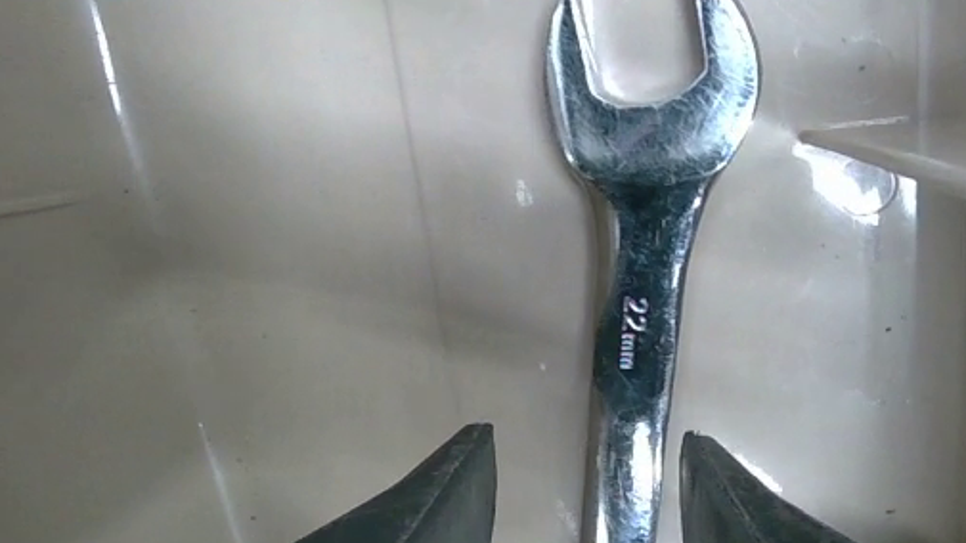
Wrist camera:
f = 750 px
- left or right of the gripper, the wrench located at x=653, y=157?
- Right.
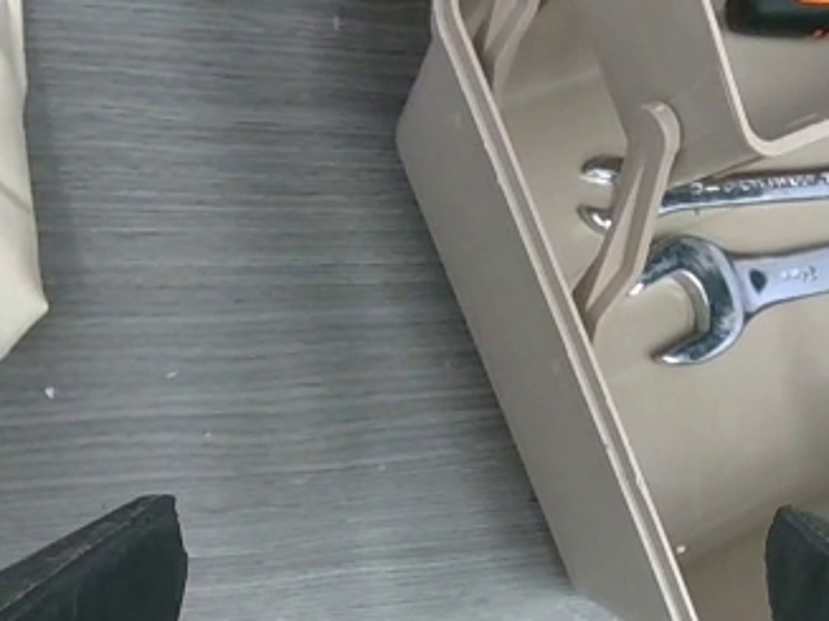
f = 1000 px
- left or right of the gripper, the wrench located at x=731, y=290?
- Right.
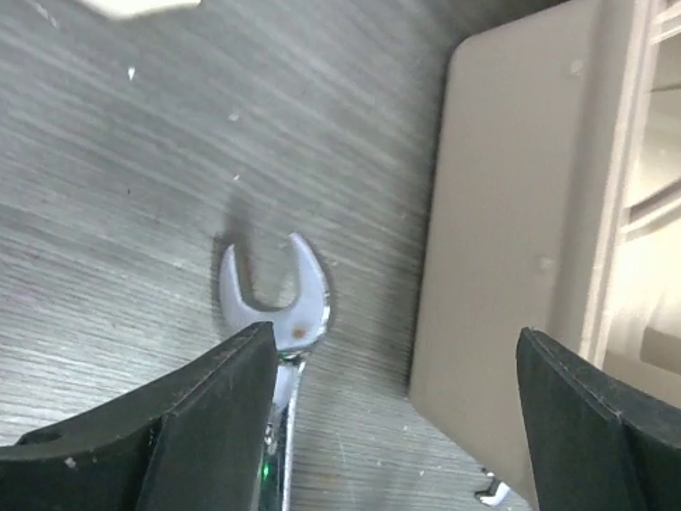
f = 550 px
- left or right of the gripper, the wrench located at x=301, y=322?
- Left.
